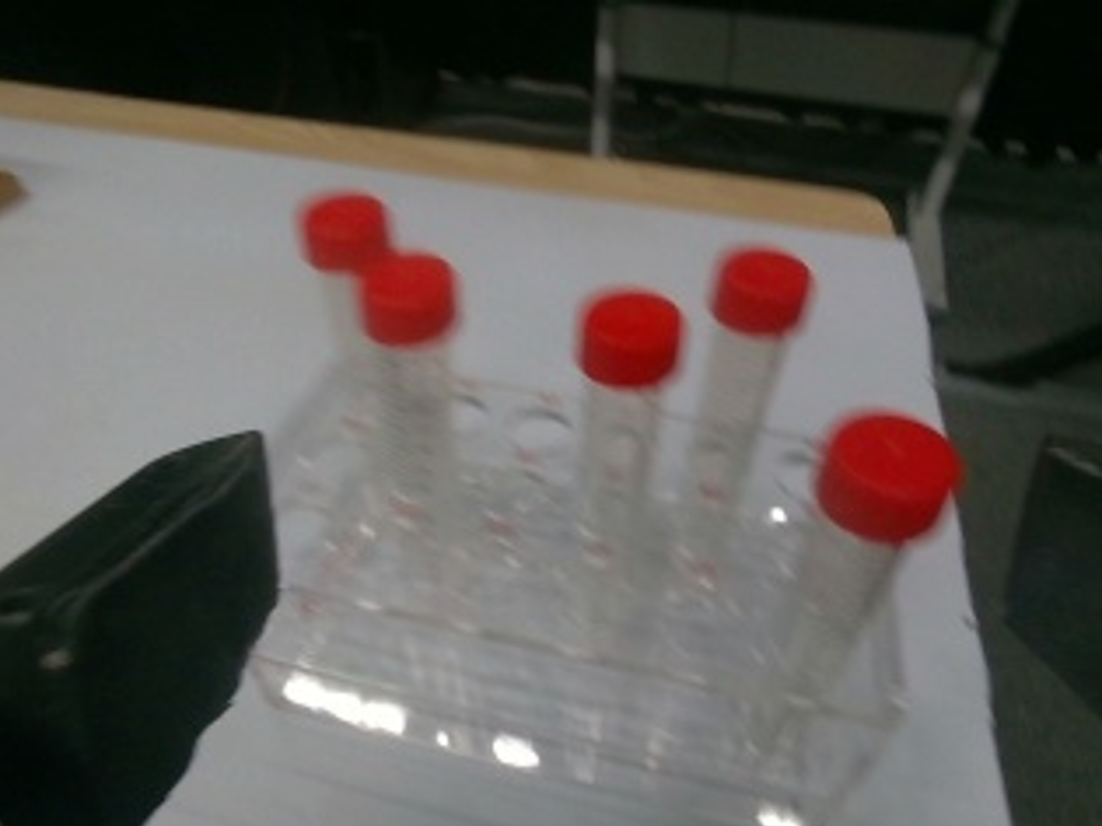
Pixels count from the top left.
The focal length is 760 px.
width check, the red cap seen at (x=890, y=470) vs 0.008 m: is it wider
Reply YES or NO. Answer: YES
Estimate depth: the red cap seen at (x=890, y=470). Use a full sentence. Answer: In this image, the depth of the red cap seen at (x=890, y=470) is roughly 0.116 m.
